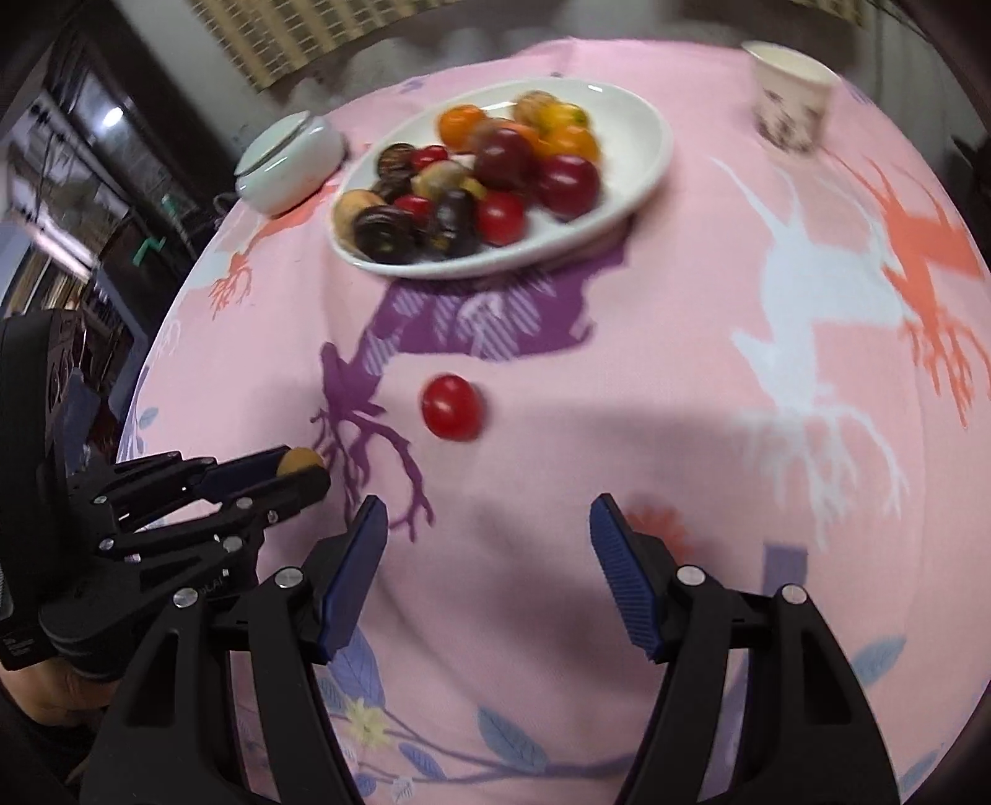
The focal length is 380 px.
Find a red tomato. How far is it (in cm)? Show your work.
Location: (453, 407)
Edge pixels: (453, 373), (453, 441)
Apparent span = 441 - 373 = 68 px
Actual span: about 3.0 cm
Depth = focal length * actual span / apparent span = 380 * 3.0 / 68 = 16.8 cm
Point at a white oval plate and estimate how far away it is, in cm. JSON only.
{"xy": [651, 143], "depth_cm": 19.1}
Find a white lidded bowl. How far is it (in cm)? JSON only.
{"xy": [288, 161], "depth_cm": 30.0}
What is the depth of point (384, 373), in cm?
21.3
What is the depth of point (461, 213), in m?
0.190
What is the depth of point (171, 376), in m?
0.305
